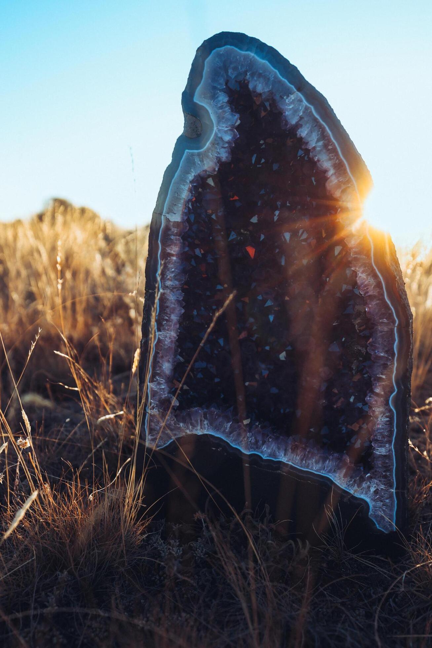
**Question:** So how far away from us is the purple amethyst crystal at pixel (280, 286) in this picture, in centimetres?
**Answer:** About 53.5cm from the camera.

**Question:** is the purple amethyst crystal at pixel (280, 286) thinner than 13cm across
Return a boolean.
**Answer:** false

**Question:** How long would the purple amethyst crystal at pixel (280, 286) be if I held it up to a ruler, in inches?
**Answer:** 17.7in end to end.

